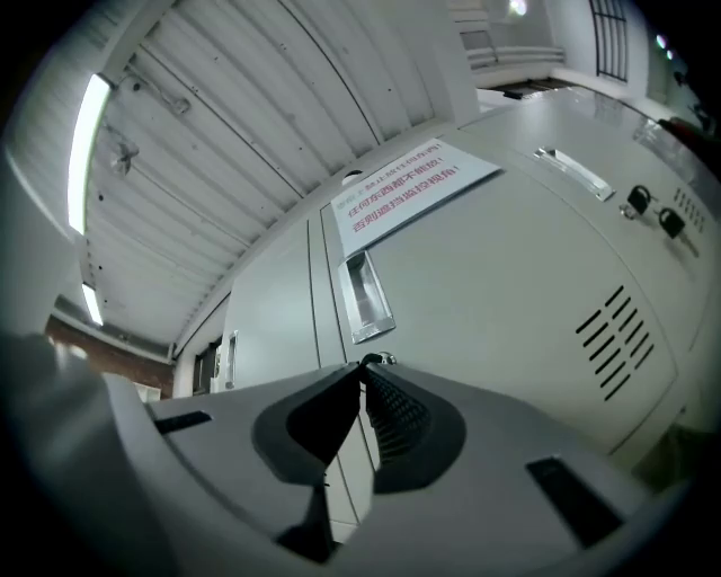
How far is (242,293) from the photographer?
335mm

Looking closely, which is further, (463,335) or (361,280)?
(361,280)

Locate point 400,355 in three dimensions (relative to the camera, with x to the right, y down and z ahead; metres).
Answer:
(0.030, 0.061, 0.133)

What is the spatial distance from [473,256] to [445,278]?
1.32 inches

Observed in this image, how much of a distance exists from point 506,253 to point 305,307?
0.734 feet

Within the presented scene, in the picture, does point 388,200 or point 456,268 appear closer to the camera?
point 456,268

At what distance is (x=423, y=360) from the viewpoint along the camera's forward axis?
124mm

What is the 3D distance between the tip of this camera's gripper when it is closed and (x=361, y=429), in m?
0.077

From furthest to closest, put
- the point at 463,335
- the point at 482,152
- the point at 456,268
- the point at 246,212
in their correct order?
the point at 246,212 > the point at 482,152 > the point at 456,268 > the point at 463,335

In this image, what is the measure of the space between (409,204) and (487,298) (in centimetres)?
13.7

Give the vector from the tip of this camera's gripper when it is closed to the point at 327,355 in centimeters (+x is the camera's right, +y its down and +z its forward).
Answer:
(-3.2, 2.3, 5.9)

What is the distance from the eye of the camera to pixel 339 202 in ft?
0.896

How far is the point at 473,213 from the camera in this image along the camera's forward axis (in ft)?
0.496

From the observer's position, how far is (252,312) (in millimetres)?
276

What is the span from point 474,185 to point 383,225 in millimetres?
120

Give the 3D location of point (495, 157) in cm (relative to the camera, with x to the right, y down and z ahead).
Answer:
(17.5, -16.8, 16.3)

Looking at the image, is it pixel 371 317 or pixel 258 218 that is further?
pixel 258 218

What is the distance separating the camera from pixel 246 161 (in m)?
0.919

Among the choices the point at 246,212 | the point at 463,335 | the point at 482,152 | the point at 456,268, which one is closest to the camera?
the point at 463,335

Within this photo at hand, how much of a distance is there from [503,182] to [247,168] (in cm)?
148.6

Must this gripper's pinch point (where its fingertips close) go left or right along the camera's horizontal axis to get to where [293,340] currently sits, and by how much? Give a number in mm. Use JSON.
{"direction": "left", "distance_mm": 82}

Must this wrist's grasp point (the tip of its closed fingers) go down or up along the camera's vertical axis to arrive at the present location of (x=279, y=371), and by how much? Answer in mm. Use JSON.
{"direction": "down", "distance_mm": 61}

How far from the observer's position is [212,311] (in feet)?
5.760

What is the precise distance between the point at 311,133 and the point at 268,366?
4.476ft

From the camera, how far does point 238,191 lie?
1.061 m

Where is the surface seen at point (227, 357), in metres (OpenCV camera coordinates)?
(-0.276, 0.151, 0.270)

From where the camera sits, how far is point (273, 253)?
0.327 metres
